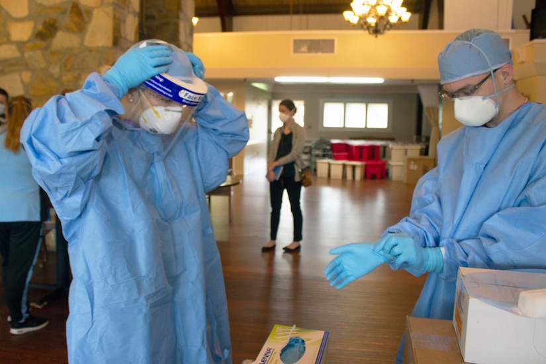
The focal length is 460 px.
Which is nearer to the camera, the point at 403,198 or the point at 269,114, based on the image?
the point at 403,198

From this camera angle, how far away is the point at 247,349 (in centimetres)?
265

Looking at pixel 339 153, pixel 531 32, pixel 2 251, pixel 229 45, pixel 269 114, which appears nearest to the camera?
pixel 2 251

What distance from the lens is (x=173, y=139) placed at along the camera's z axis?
1.51 meters

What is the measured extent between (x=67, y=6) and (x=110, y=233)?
2900 millimetres

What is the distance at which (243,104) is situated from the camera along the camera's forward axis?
10.8 metres

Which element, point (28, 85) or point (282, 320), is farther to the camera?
point (28, 85)

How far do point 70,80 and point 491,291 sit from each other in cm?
346

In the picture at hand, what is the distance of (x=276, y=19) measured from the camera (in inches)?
492

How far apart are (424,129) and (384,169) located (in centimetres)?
278

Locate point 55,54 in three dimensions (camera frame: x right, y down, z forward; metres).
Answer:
(-1.68, -0.98, 3.59)

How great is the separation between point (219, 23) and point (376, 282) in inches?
415

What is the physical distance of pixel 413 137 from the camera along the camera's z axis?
490 inches

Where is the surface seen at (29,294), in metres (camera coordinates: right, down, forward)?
(-1.78, 0.82, 3.40)

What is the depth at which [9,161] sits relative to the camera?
2.70 meters

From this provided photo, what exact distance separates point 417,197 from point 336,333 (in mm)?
1588

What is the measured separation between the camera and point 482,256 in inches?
49.1

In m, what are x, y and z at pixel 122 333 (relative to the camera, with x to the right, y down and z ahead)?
(-0.40, 0.40, 1.23)

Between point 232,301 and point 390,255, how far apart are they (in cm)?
223

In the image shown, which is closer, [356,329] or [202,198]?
[202,198]

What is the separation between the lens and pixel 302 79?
1026cm

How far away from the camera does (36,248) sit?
2791 mm

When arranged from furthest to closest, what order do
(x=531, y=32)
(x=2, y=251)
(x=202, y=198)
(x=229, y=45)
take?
1. (x=229, y=45)
2. (x=531, y=32)
3. (x=2, y=251)
4. (x=202, y=198)
